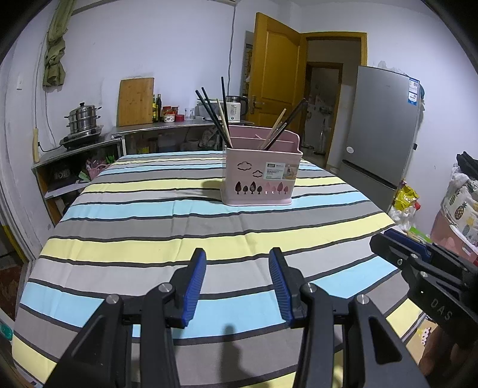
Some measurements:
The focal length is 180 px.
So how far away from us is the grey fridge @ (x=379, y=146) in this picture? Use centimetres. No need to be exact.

around 91 centimetres

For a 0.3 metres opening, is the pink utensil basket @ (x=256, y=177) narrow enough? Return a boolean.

true

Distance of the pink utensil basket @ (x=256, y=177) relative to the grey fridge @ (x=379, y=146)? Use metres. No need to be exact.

around 1.14 metres

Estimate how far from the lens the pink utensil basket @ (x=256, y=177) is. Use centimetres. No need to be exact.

around 33 centimetres

